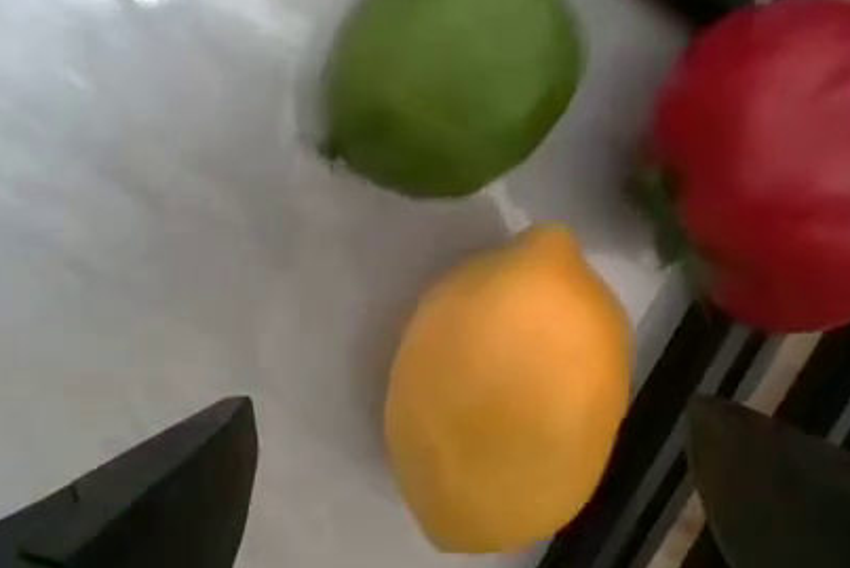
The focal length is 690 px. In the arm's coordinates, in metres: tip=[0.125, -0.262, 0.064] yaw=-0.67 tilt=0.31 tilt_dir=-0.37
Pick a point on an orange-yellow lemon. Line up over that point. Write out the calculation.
Orange-yellow lemon: at (507, 387)
Going straight down, the gripper lands at: (410, 358)
Gap right in the picture ≈ 0.013 m
Gap up in the picture ≈ -0.001 m
Picture right, in the arm's axes = (cos(yaw), sin(yaw)) = (cos(-0.67), sin(-0.67)) = (0.784, -0.621)
Picture up, in the arm's axes = (-sin(yaw), cos(yaw)) = (0.621, 0.784)
Move = gap right · picture right + gap up · picture up = 0.013 · (0.784, -0.621) + (-0.001) · (0.621, 0.784) = (0.010, -0.009) m
Goal = tip + move = (0.125, -0.262) + (0.010, -0.009) = (0.135, -0.271) m
Distance to move = √(0.010² + (-0.009)²) = 0.013 m
Already lined up (within 0.02 m)? 0.013 < 0.02, so yes
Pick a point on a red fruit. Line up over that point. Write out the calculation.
Red fruit: at (829, 153)
Going straight down, the gripper lands at: (410, 358)
Gap right in the picture ≈ 0.064 m
Gap up in the picture ≈ 0.043 m
Picture right, in the arm's axes = (cos(yaw), sin(yaw)) = (cos(-0.67), sin(-0.67)) = (0.784, -0.621)
Picture up, in the arm's axes = (-sin(yaw), cos(yaw)) = (0.621, 0.784)
Move = gap right · picture right + gap up · picture up = 0.064 · (0.784, -0.621) + 0.043 · (0.621, 0.784) = (0.077, -0.006) m
Goal = tip + move = (0.125, -0.262) + (0.077, -0.006) = (0.202, -0.268) m
Distance to move = √(0.077² + (-0.006)²) = 0.077 m
Already lined up (within 0.02 m)? 0.077 ≥ 0.02, so no
